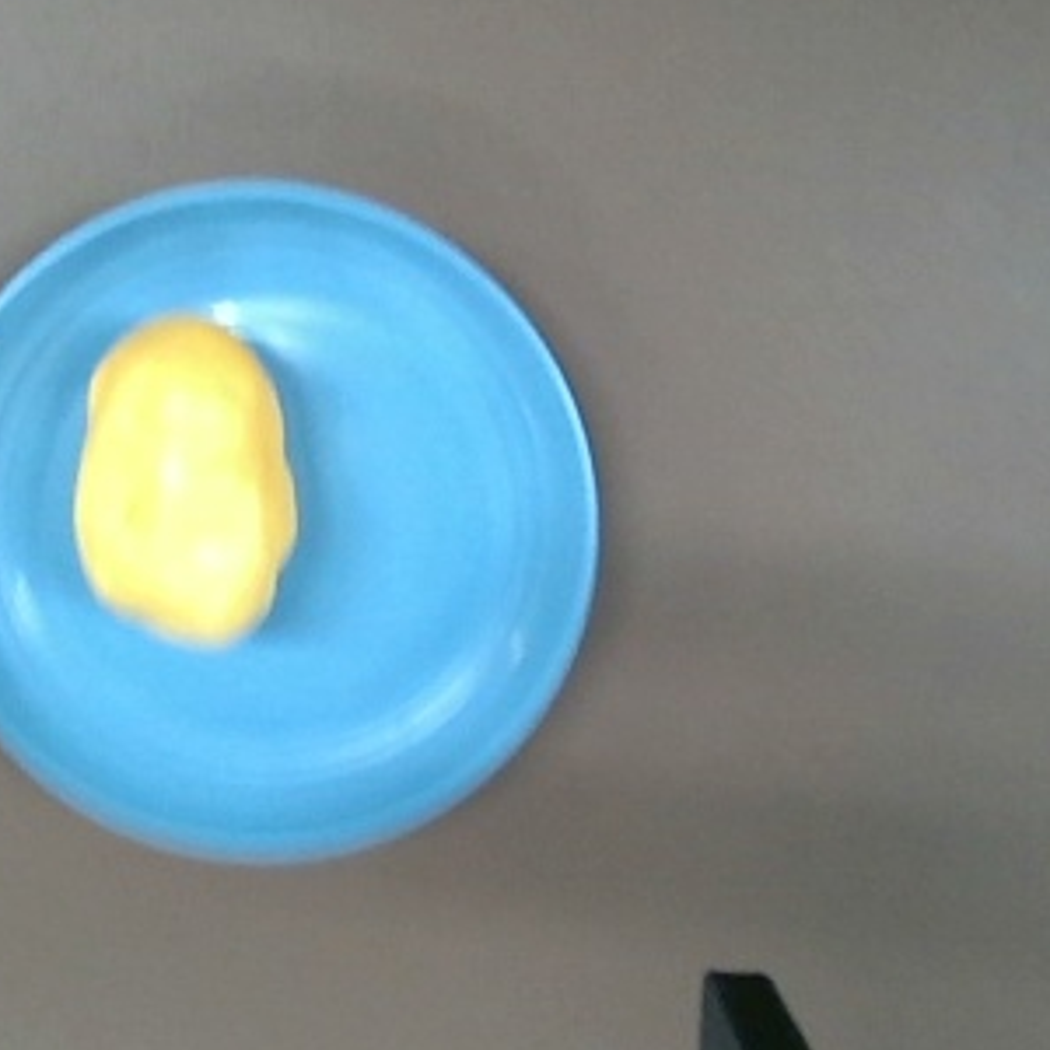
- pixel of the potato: (x=190, y=481)
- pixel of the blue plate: (x=432, y=680)
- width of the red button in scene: Not in this picture
